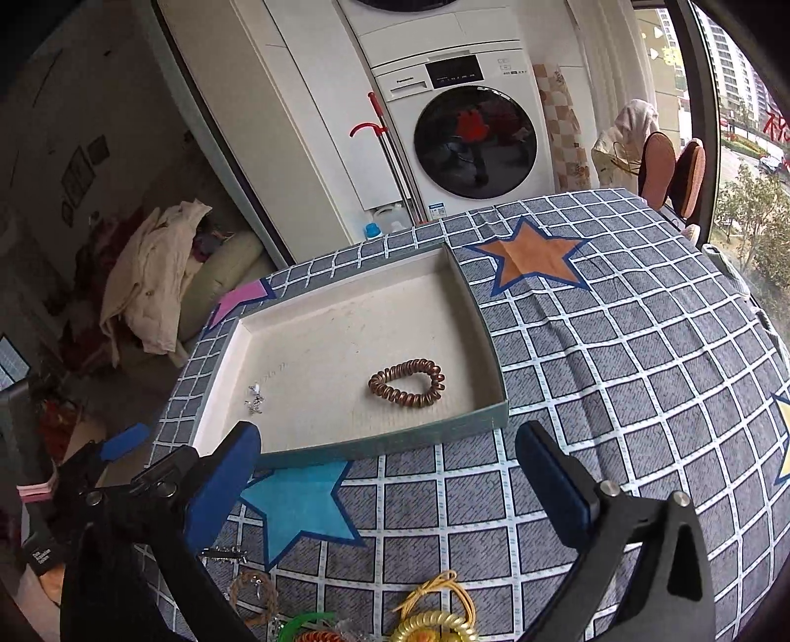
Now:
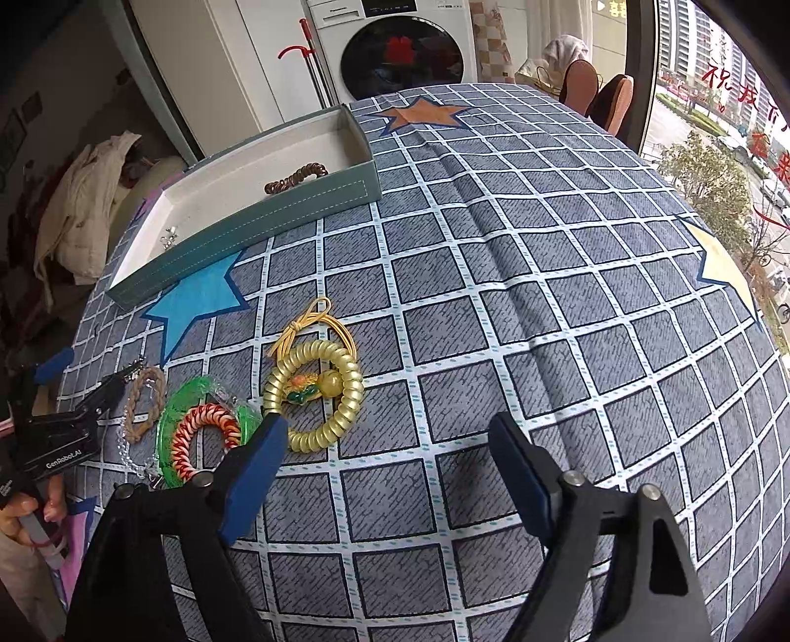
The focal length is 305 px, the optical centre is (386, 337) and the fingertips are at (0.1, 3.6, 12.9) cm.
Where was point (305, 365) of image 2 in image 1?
[428, 626]
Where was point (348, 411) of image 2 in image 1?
out of view
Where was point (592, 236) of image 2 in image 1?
[700, 469]
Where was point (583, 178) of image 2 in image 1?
[702, 371]
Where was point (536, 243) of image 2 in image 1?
[652, 496]
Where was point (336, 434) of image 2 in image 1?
out of view
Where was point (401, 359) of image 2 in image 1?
[513, 625]
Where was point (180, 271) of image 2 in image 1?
[275, 466]
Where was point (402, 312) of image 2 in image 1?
[520, 583]
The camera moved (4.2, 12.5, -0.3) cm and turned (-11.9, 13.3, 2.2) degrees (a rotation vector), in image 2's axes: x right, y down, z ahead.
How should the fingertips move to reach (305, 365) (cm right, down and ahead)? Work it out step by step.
In image 1: (428, 626)
Lens distortion: too large to triangulate
Depth by eye ≈ 15.7 cm
Right of the camera = (x - centre x) * depth / focal length = (305 - 386) * 15.7 / 305 = -4.2 cm
Down from the camera = (y - centre y) * depth / focal length = (365 - 337) * 15.7 / 305 = 1.4 cm
Offset = (right, down, depth) - fingertips = (-4.2, 1.4, 15.7) - (0.1, 3.6, 12.9) = (-4.3, -2.2, 2.8) cm
Between the fingers? no
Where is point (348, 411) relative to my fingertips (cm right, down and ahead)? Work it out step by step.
In image 1: out of view, so can't triangulate
Depth by eye ≈ 13.5 cm
Right of the camera ≈ -1.8 cm
Down from the camera ≈ 3.4 cm
Offset = (right, down, depth) - fingertips = (-1.8, 3.4, 13.5) - (0.1, 3.6, 12.9) = (-1.9, -0.2, 0.6) cm
Between the fingers? maybe
